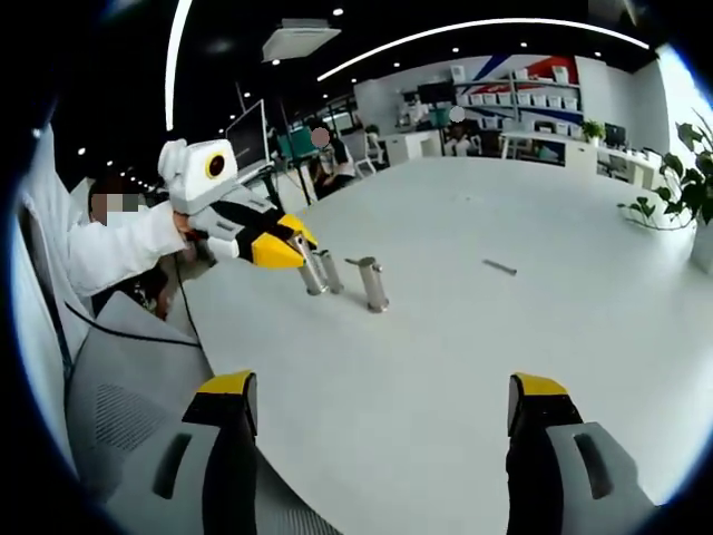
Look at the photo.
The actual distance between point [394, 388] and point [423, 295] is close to 4.9 in.
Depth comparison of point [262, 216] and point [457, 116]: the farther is point [457, 116].
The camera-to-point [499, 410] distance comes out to 5.7 in.
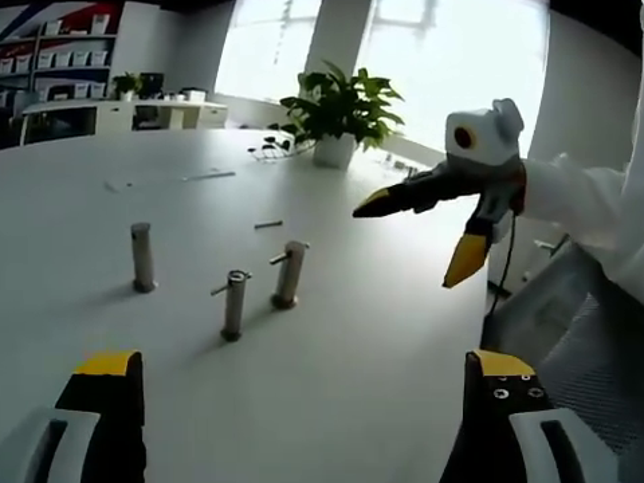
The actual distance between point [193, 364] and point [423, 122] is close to 102.5 in.
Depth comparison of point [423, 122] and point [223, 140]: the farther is point [423, 122].
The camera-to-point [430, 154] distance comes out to 90.1 in.
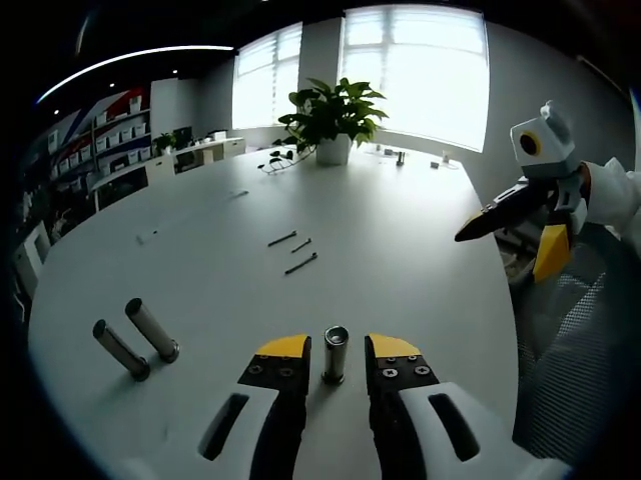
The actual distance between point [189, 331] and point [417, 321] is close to 9.0 in.
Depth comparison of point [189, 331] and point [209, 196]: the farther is point [209, 196].
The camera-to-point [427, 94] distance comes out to 67.1 in.
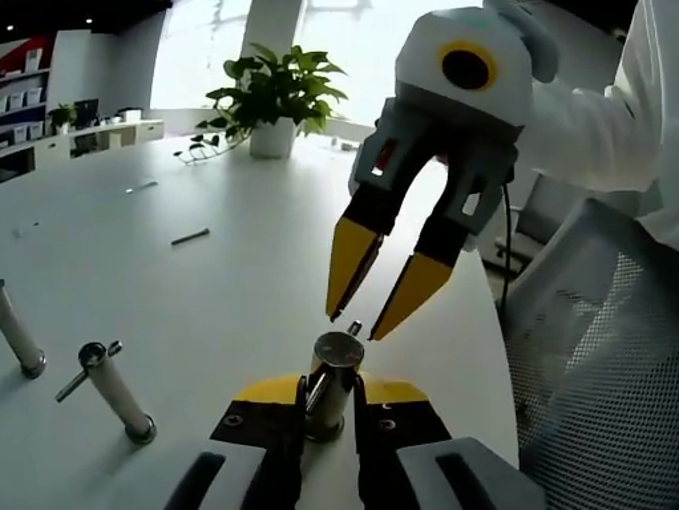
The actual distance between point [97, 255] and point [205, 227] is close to 5.4 in.
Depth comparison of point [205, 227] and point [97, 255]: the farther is point [205, 227].
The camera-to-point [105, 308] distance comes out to 6.4 in.
